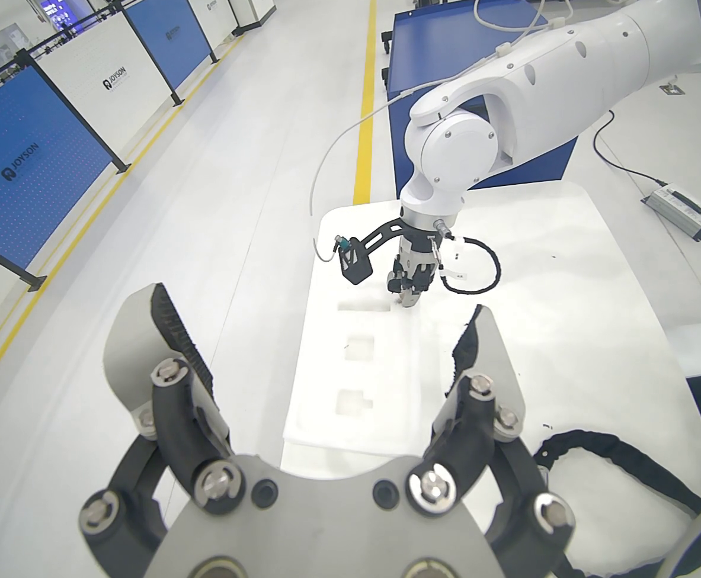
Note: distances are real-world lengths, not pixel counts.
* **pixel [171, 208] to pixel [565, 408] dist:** 8.3 feet
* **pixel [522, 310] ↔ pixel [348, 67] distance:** 11.0 feet
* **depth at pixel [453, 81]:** 1.0 feet
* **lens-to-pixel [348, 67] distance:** 9.5 feet
